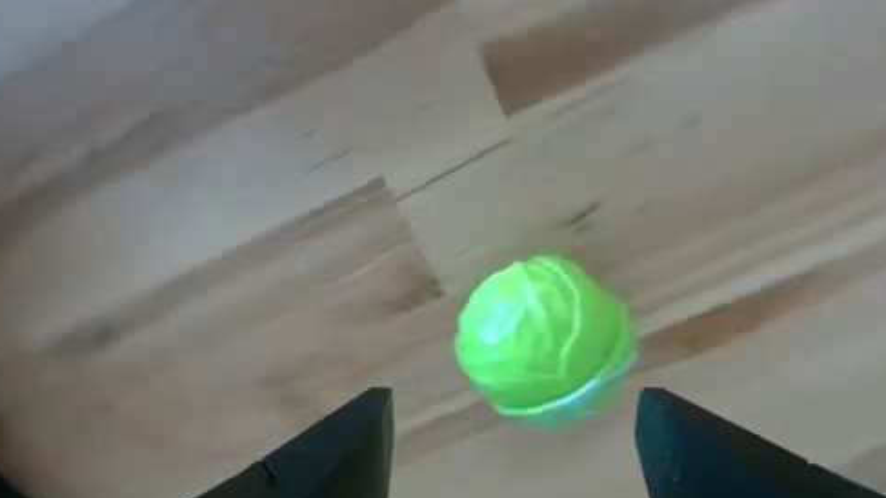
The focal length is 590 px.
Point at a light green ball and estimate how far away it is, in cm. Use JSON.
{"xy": [544, 346], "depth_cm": 15.8}
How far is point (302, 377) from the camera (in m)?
0.205
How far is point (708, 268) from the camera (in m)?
0.195
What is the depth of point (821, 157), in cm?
17.9
